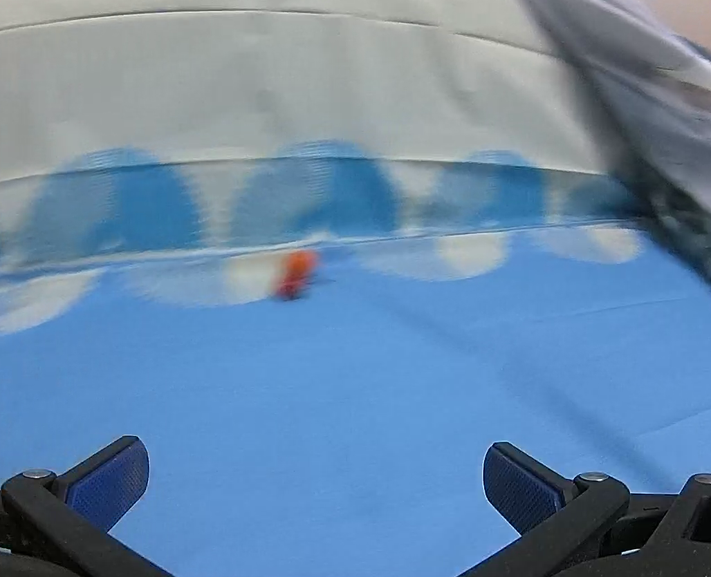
**What's the distance to the point at (454, 101) from the camera position? A rough figure will do. Say it as you would aloud.**
seventy-eight centimetres

**Judging from the image, how far is the point at (642, 41) from the point at (700, 172)? A rough figure will do. Say it as you would aloud.**
twenty-five centimetres

**How far from the camera would you say the point at (219, 334) is? A rough figure will do. Say it as you would aloud.**
fifty-six centimetres

**Please tell me the depth of the point at (0, 290) as seen from the camera. A rough figure will do. Say it as you would aloud.**
sixty-one centimetres

**Tell me the distance from the camera to the point at (700, 172). A rough figure will do. Say it as you would aloud.**
seventy-five centimetres

**Determine whether the point at (458, 196) is positioned at a distance of less than 34 centimetres from the camera.**
no

